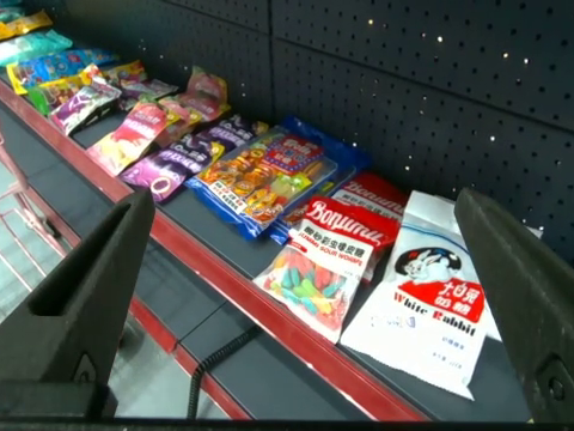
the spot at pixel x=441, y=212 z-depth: 0.50 m
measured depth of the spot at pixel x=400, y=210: 0.57 m
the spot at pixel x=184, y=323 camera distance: 0.91 m
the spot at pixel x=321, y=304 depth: 0.46 m
